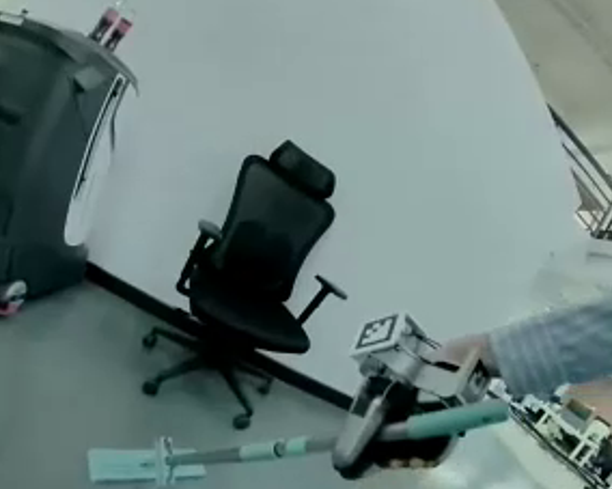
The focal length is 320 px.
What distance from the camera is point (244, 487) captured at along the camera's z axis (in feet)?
2.89

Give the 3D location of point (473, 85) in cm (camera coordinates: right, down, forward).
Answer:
(88.1, -94.2, 169.4)

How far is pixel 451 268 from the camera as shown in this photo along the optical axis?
179.1 centimetres

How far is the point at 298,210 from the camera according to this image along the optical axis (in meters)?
1.63

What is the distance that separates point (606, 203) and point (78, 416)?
209.44 inches

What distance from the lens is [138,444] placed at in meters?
0.86

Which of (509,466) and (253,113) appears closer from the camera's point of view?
(253,113)

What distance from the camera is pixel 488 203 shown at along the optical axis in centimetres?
176.7

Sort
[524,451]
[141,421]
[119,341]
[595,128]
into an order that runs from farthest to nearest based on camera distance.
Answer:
1. [595,128]
2. [524,451]
3. [119,341]
4. [141,421]

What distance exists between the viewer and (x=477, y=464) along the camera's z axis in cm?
196.0

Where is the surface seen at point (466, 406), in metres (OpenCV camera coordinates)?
(0.147, 0.143, 0.247)

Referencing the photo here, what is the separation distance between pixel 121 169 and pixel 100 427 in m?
1.24

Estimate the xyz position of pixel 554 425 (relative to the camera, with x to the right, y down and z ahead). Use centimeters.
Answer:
(479.0, 323.3, 444.9)

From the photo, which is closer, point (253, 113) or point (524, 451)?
point (253, 113)

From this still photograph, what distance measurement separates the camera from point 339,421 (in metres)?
1.63

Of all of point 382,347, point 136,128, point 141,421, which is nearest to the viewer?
point 382,347

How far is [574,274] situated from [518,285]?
2.50 meters

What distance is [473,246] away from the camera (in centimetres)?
178.5

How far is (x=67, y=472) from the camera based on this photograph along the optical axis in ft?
2.07

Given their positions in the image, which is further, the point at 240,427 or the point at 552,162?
the point at 552,162

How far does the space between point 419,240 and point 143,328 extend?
1530mm

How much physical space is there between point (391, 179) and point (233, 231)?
2.763 ft

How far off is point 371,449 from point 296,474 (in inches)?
40.75
